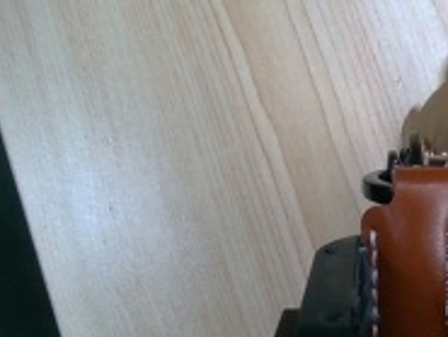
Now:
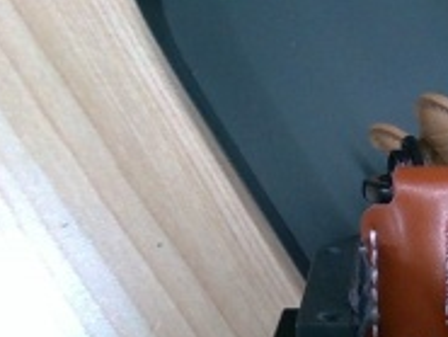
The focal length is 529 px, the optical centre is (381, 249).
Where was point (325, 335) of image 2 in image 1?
on the gripper
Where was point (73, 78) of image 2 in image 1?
out of view
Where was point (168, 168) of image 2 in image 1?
out of view
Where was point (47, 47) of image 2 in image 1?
out of view
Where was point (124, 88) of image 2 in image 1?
out of view
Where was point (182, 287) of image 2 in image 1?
out of view
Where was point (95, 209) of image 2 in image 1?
out of view
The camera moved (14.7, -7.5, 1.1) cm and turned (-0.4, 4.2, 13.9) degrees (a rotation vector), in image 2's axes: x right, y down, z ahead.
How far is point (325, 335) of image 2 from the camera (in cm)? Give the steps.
Match in image 1: it moves with the camera, so can't triangulate
Estimated depth ≈ 7.3 cm
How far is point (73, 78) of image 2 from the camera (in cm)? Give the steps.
Match in image 1: out of view, so can't triangulate
Estimated depth ≈ 17.2 cm
